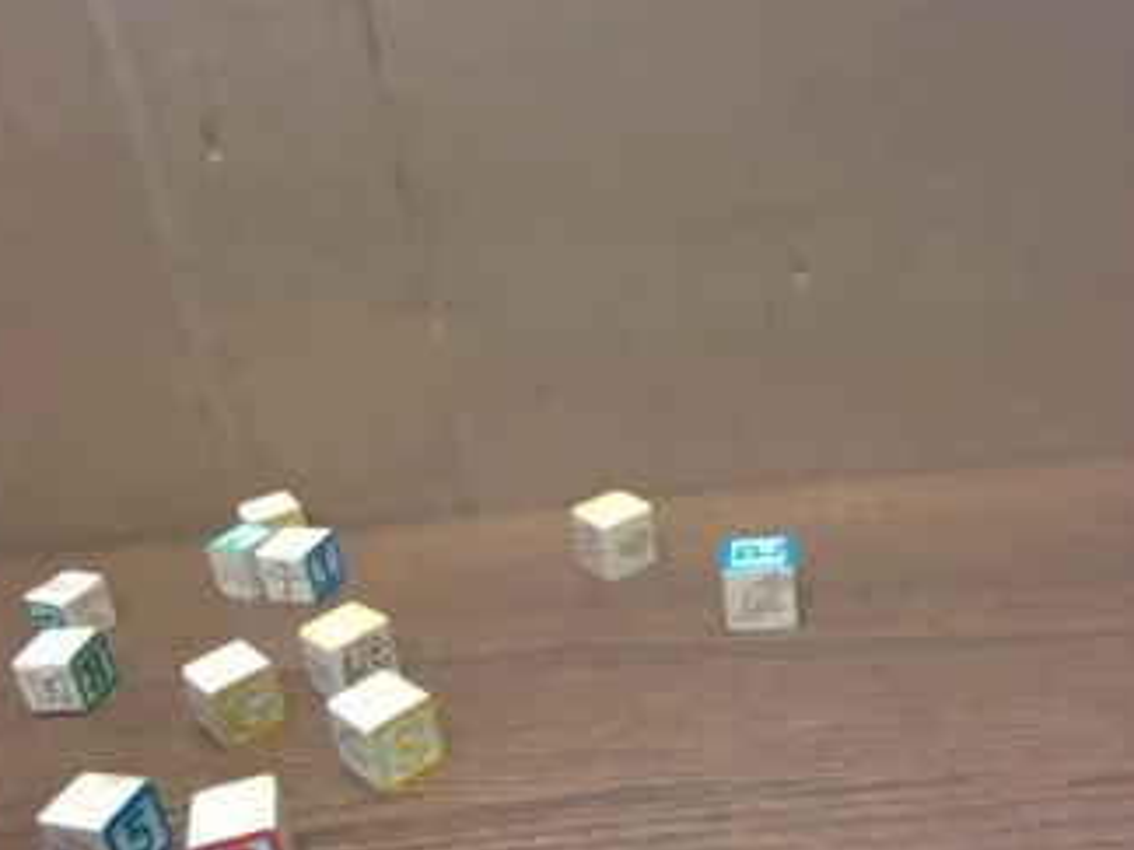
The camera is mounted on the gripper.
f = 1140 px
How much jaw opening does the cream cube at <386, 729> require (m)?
roughly 0.04 metres
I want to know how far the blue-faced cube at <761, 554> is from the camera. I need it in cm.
roughly 48 centimetres
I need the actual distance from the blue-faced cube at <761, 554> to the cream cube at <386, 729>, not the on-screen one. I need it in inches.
roughly 7 inches
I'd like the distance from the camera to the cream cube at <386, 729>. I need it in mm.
roughly 423 millimetres
